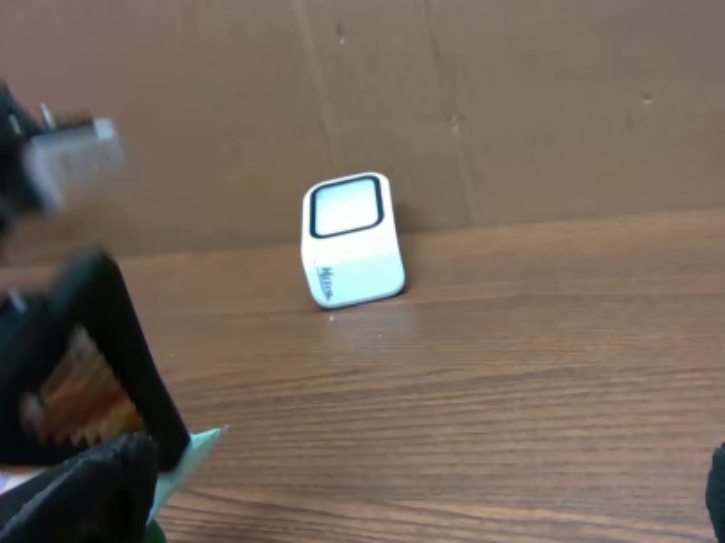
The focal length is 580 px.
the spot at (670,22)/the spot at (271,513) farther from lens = the spot at (670,22)
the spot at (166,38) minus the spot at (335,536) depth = 35.7 cm
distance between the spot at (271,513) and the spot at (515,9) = 46.4 cm
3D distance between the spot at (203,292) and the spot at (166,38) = 29.2 cm
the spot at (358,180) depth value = 59.2 cm
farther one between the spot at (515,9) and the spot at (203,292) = the spot at (203,292)
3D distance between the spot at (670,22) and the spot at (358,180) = 32.5 cm
